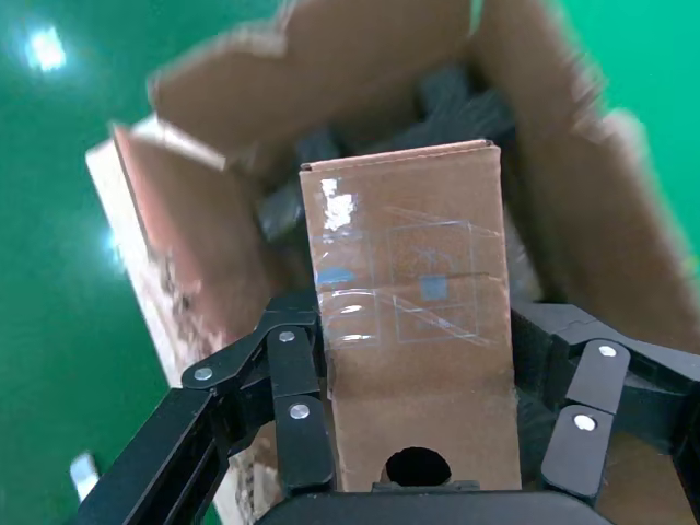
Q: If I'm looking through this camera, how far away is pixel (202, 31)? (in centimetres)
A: 50.3
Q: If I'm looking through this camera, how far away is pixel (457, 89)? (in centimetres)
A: 36.2
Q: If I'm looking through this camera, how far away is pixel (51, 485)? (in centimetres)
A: 56.0
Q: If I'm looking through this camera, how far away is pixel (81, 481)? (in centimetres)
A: 55.4
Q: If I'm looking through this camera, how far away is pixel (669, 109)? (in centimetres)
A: 42.4
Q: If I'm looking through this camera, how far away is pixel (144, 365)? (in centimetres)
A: 53.4
